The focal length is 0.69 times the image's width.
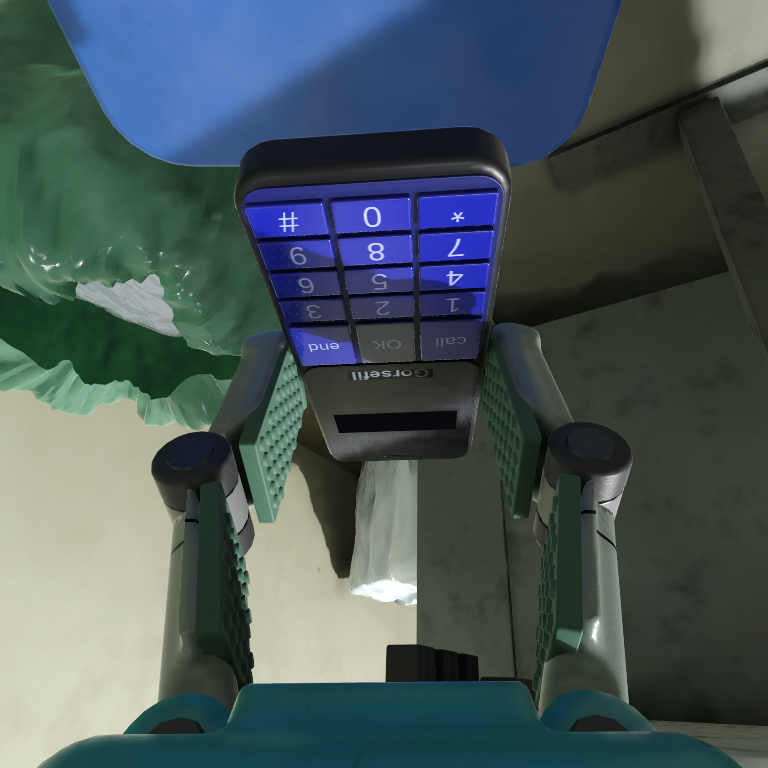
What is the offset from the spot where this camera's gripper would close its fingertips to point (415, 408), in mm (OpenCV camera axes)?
(7, 4, 19)

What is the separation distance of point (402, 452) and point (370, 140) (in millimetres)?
111

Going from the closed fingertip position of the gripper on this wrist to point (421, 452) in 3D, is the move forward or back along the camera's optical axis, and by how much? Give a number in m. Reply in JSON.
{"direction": "forward", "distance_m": 0.045}

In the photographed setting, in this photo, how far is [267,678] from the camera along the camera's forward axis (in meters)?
1.305

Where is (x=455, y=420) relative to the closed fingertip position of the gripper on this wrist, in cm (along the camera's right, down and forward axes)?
(2.0, 0.8, 2.5)

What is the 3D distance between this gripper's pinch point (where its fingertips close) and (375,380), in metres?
0.008

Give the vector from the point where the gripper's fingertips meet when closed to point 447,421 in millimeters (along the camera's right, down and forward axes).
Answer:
(17, 8, 26)

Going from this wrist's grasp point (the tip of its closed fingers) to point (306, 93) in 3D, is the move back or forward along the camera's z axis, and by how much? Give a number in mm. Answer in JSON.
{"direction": "forward", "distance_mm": 150}

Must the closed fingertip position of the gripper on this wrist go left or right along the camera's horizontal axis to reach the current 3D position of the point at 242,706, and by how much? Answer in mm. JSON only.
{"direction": "left", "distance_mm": 17}

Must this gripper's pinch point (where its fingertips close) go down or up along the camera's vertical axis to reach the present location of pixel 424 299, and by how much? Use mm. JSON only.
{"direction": "up", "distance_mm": 20}

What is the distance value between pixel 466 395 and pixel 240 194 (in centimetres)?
8.2

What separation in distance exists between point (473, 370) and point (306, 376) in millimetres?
43

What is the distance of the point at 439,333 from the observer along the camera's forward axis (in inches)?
4.84

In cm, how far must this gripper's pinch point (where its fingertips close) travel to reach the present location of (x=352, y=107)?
21.8

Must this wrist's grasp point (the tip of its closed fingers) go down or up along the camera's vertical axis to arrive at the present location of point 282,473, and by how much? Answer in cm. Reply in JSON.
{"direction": "down", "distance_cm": 1.8}

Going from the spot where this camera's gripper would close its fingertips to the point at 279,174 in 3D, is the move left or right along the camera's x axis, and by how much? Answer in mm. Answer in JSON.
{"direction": "left", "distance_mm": 19}

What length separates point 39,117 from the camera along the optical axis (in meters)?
0.465

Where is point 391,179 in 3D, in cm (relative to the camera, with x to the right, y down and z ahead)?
(0.1, -3.4, 9.0)

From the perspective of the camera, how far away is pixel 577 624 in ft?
0.239

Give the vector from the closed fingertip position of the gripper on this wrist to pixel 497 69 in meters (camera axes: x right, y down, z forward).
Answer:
(0.055, -0.160, 0.135)
